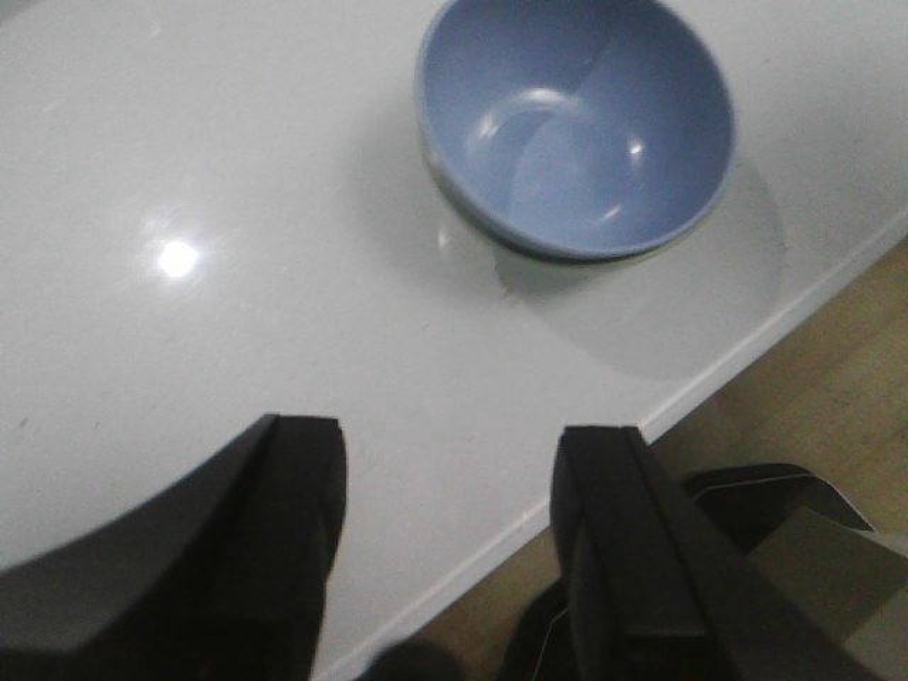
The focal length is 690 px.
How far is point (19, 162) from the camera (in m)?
0.370
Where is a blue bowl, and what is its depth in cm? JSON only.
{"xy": [578, 119], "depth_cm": 34.2}
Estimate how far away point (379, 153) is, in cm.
36.1
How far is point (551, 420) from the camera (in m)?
0.317
